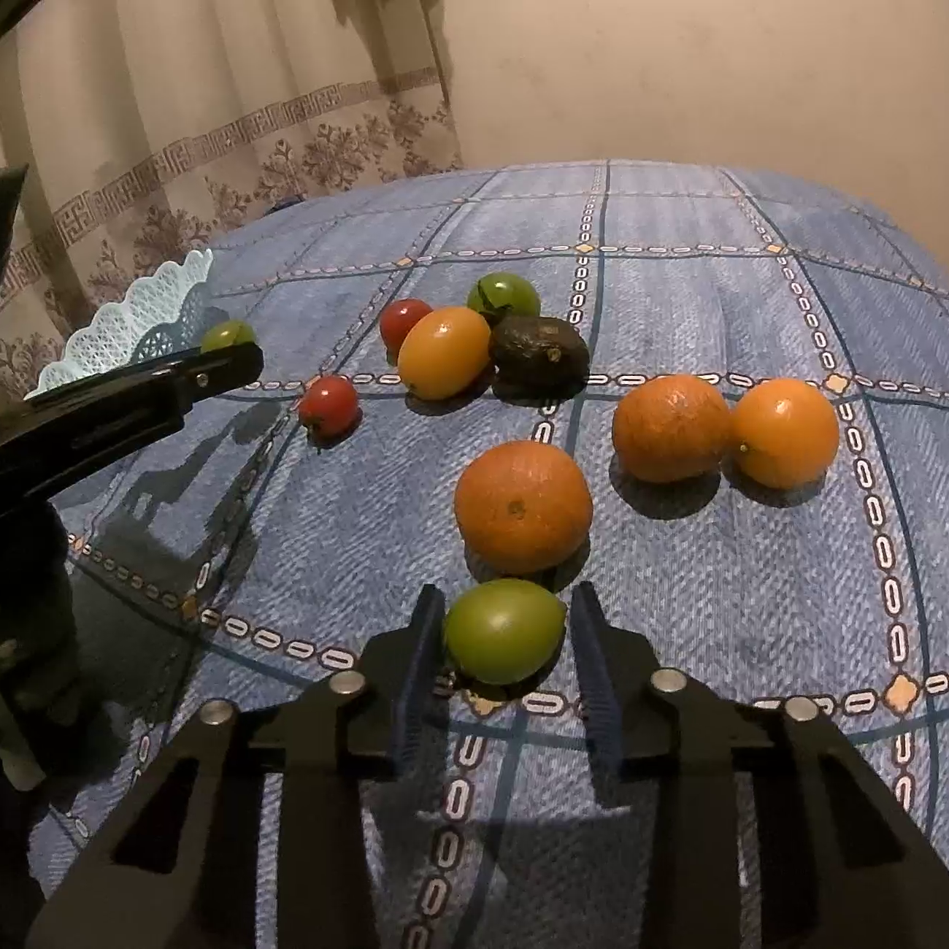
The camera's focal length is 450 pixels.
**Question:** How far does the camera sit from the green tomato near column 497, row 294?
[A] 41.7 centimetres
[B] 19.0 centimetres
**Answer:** B

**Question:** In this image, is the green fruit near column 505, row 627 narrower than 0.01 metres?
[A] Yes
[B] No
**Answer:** B

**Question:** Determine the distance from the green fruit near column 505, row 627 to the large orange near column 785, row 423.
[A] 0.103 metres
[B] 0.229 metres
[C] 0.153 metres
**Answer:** A

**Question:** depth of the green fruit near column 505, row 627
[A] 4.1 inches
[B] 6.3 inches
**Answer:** A

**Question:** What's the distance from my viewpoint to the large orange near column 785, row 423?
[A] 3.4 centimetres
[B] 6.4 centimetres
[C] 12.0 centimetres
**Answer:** C

